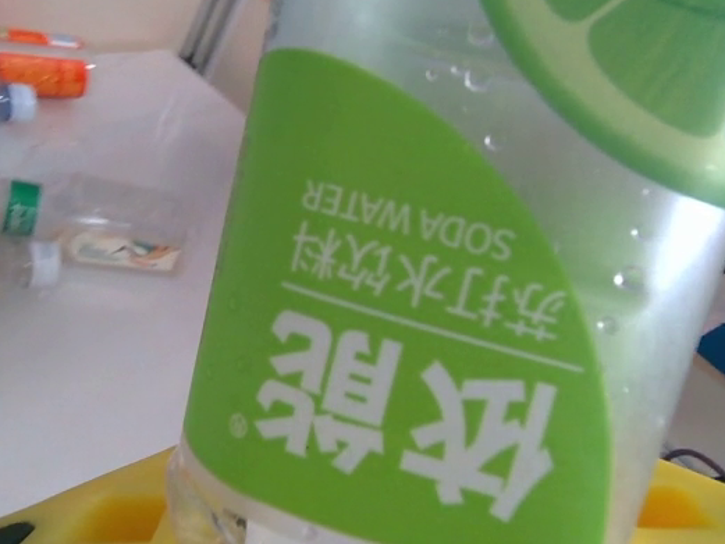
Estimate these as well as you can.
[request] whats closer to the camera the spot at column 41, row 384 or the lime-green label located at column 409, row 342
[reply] the lime-green label located at column 409, row 342
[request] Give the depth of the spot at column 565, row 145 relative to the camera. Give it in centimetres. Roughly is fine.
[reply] I'd say 5 cm.
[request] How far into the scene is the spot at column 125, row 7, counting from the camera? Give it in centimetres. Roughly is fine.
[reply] About 64 cm from the camera.
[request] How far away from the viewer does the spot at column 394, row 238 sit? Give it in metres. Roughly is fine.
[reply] Maybe 0.05 m.
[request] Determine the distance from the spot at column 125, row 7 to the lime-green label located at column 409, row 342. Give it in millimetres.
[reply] Around 721 mm.
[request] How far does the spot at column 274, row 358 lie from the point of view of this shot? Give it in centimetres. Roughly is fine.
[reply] Looks like 6 cm.
